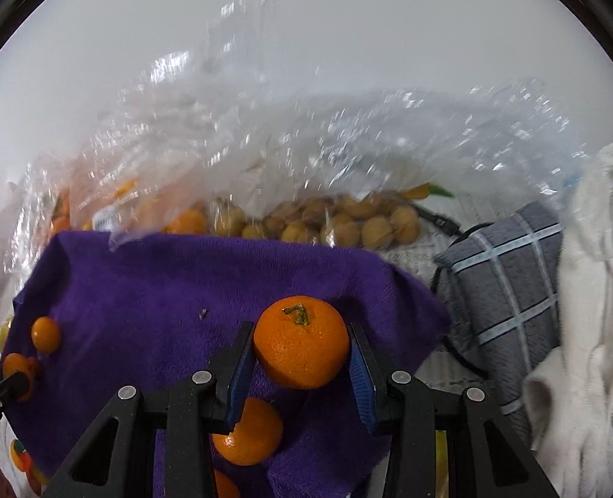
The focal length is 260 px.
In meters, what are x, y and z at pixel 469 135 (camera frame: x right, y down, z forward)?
(0.073, -0.052, 0.090)

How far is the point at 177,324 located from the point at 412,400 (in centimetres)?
14.7

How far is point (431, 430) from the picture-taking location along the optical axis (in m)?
0.05

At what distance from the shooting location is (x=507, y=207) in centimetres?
14.6

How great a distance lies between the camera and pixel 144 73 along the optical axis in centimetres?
15.1

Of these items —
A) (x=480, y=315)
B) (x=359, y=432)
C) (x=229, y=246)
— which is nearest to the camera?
(x=359, y=432)

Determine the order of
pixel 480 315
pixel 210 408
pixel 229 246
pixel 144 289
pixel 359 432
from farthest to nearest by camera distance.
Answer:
pixel 144 289 → pixel 229 246 → pixel 480 315 → pixel 359 432 → pixel 210 408

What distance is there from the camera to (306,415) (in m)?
0.11

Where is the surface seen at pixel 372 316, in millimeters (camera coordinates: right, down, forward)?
(32, 32, 117)

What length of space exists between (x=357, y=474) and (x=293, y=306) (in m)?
0.08

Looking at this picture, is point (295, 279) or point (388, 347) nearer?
point (388, 347)

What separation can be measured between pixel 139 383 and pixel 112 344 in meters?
0.04

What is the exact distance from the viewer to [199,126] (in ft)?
0.55

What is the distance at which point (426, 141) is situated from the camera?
3.98 inches

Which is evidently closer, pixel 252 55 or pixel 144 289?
pixel 252 55

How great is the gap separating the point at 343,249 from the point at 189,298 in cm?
10.8

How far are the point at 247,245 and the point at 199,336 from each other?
6.5 cm

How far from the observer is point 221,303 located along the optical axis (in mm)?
156

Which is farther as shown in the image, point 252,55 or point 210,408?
point 252,55

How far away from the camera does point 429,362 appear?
0.423 feet

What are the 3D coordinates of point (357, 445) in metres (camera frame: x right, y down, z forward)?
(0.022, 0.082, 0.083)

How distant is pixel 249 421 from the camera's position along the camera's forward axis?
0.09 meters

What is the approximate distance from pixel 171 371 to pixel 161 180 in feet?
0.45
